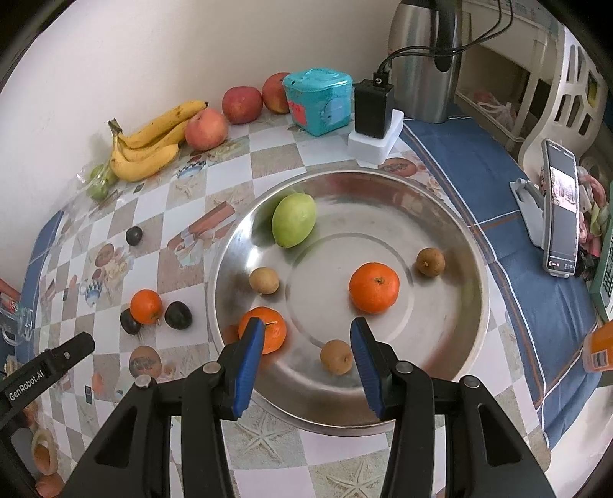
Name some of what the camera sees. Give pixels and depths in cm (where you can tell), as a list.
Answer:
- green guava [294,219]: 20.1 cm
- steel kettle [423,61]
- black charger [372,108]: 20.9 cm
- steel bowl [452,337]: 15.9 cm
- stand [528,207]

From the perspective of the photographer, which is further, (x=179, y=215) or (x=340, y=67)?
(x=340, y=67)

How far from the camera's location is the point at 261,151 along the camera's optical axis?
0.986 ft

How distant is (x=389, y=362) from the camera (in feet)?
0.258

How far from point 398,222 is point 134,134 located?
471 millimetres

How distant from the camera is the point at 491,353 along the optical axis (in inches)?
5.95

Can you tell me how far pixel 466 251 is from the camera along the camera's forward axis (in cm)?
17.0

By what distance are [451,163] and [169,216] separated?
0.389 meters

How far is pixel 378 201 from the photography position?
22.6 cm

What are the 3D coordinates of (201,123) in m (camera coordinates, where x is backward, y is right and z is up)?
(-0.284, -0.156, 0.211)

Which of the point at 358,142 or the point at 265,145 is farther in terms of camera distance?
the point at 265,145

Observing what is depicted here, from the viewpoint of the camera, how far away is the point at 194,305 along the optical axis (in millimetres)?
212

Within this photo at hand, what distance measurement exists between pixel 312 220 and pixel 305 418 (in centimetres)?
16.3

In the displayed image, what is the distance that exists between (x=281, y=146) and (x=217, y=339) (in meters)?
0.263

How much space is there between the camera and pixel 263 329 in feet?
0.376

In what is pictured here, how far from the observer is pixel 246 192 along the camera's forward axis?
0.874ft

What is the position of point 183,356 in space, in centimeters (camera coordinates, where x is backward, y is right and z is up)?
(-19.0, -11.6, -8.8)

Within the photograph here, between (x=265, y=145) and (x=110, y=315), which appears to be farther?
(x=265, y=145)
